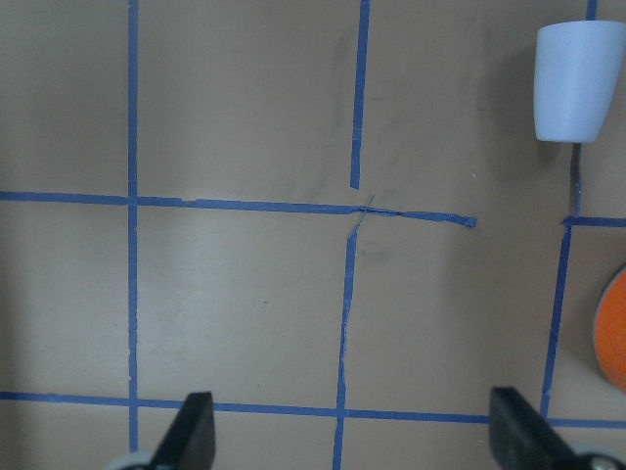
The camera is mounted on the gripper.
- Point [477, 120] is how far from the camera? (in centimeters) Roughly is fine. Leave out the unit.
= 49
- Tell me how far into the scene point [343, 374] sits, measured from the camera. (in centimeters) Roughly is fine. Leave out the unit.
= 52
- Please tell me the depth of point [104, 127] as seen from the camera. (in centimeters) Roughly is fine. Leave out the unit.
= 49
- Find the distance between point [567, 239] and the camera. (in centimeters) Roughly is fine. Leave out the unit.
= 50
